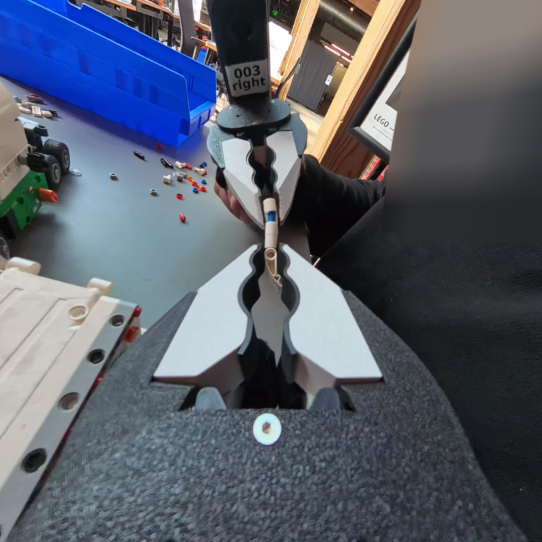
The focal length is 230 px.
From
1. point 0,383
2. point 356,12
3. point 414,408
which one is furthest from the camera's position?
point 356,12

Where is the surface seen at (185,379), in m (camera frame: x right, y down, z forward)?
(-0.024, 0.030, 0.064)

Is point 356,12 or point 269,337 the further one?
point 356,12

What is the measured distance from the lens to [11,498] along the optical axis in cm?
6.5

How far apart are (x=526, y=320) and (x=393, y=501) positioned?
0.556 feet

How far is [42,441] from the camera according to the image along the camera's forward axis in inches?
2.89

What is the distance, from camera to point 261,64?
20.3 centimetres

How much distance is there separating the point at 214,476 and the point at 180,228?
0.25 meters

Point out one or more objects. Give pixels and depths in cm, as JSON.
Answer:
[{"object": "blue bin", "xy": [117, 82], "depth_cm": 32.8}]

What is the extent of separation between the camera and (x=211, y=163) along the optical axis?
0.40m

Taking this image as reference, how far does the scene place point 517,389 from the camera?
0.13 meters

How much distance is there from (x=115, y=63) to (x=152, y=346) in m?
0.43

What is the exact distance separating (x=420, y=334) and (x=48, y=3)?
739 mm

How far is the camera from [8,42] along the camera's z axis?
0.30 metres

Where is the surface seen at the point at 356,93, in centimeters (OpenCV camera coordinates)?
(23.7, -49.2, 62.9)

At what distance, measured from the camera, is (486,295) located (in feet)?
0.54

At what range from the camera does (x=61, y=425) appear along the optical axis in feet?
0.25

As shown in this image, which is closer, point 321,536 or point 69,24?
point 321,536
